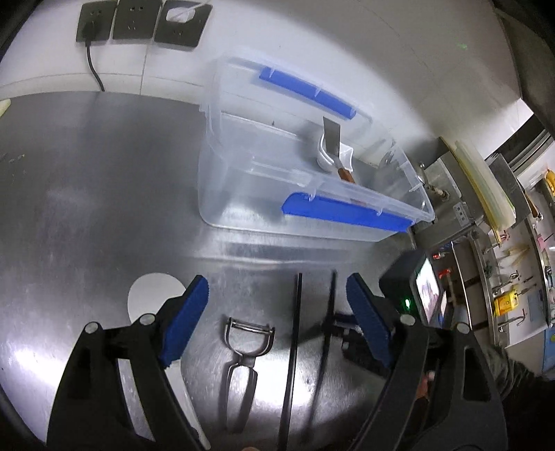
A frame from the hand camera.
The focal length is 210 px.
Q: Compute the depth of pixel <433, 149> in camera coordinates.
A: About 19.9 inches from the camera.
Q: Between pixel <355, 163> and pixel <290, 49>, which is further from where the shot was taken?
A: Pixel <355, 163> lies farther out.
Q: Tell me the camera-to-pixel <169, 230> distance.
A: 8.9 inches from the camera.
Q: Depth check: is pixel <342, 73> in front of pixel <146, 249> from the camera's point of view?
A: No.
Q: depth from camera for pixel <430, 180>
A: Pixel <430, 180> sits about 20.1 inches away.
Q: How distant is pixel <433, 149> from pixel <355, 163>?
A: Close to 11.4 inches.
